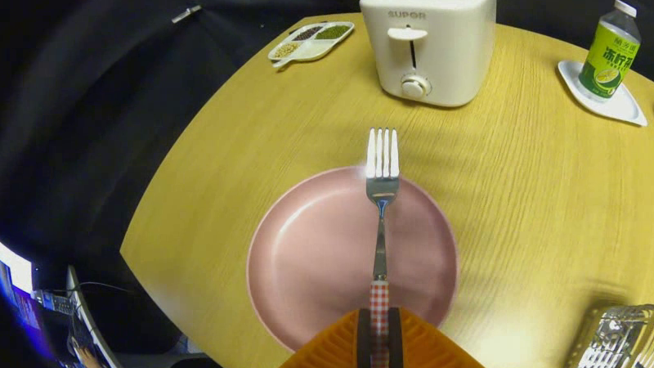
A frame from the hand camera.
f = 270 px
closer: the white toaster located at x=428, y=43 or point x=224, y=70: white toaster located at x=428, y=43
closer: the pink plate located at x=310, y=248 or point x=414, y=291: point x=414, y=291
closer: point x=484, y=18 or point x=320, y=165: point x=484, y=18
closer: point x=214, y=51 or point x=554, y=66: point x=554, y=66
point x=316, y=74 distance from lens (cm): 42.8
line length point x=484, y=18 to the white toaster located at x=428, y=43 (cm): 7.1
